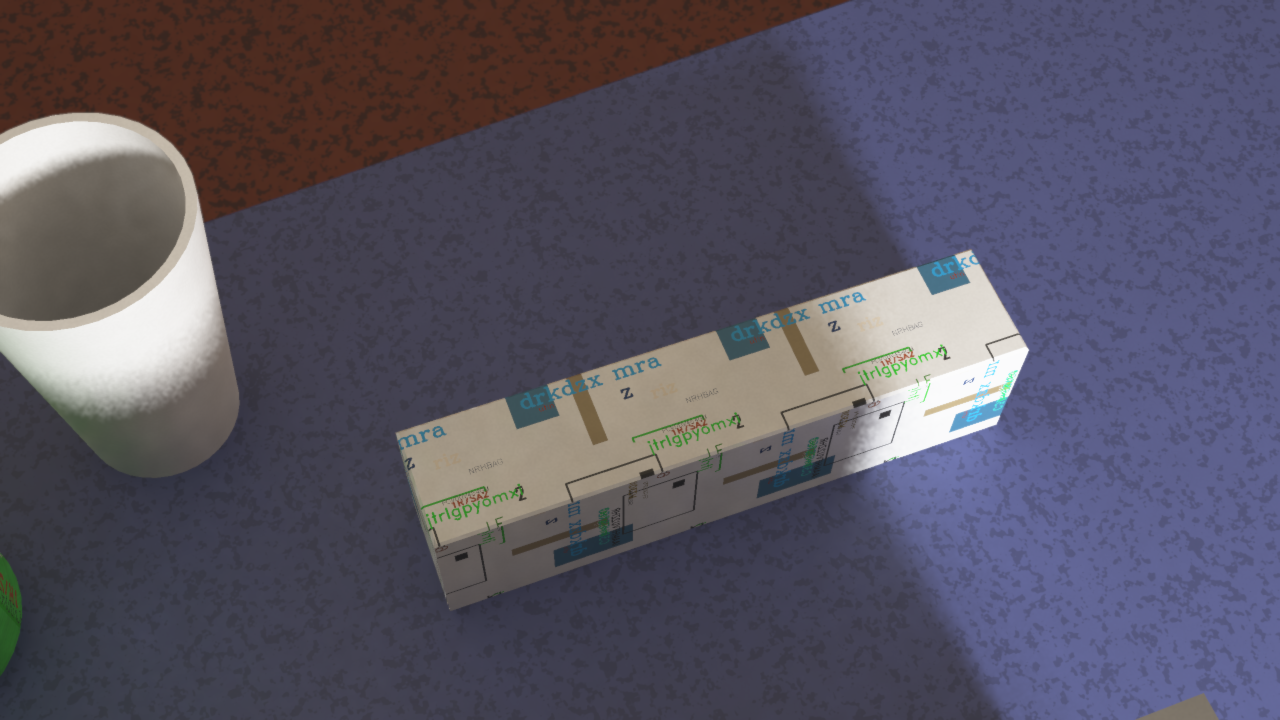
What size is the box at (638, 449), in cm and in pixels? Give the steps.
Actual size ~ 18.1 cm
Opposite edges: (420, 522), (1013, 325)
Apparent size = sqrt((1013 - 420)**2 + (522 - 325)**2) = 625 px
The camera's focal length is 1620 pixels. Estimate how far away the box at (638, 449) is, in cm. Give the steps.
Depth = focal length * actual size / apparent size = 1620 * 18.1 / 625 = 46.9 cm
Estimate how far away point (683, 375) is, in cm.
46.5
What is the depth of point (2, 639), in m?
0.457
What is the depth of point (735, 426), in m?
0.457
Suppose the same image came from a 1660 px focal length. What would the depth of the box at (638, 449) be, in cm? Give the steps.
Depth = focal length * actual size / apparent size = 1660 * 18.1 / 625 = 48.1 cm
